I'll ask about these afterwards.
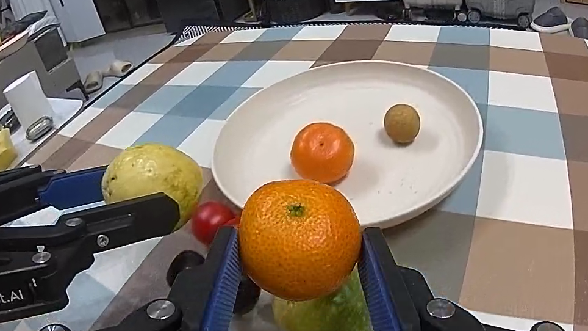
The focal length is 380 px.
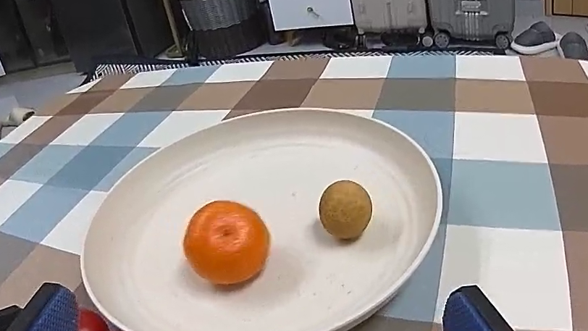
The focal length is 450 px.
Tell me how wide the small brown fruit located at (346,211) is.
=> approximately 27 millimeters
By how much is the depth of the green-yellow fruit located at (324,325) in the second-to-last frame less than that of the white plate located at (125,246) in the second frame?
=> 119 millimeters
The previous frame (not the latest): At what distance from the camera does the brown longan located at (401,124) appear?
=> approximately 259 millimeters
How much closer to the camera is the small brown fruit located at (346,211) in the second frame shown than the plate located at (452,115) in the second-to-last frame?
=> 55 millimeters
